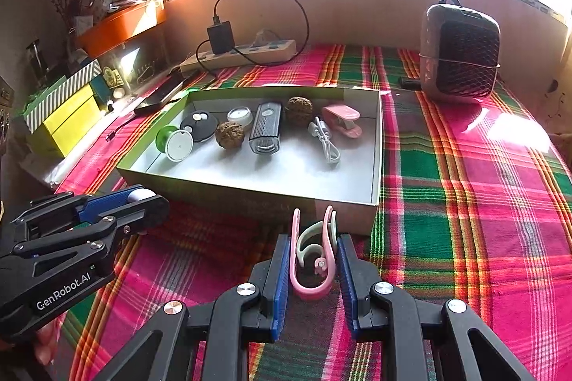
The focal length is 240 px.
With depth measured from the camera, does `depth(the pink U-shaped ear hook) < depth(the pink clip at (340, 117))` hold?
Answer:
yes
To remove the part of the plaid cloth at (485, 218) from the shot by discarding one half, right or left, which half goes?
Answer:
right
